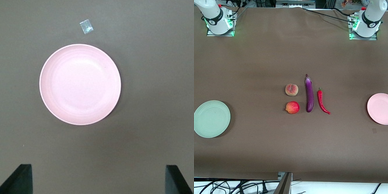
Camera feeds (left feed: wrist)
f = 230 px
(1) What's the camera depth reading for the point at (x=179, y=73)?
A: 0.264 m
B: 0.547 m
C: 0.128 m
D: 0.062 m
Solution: B
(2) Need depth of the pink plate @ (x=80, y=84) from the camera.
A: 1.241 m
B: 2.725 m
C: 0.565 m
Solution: C
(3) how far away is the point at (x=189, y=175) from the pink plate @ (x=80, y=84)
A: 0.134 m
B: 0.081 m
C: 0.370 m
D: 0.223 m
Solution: C
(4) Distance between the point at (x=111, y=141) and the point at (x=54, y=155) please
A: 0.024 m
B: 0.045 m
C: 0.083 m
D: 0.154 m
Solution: D
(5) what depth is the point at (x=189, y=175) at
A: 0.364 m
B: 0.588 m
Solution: B
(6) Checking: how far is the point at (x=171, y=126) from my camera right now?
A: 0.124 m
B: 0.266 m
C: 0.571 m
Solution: C
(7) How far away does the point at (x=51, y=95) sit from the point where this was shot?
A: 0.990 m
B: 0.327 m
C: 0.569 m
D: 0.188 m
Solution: C
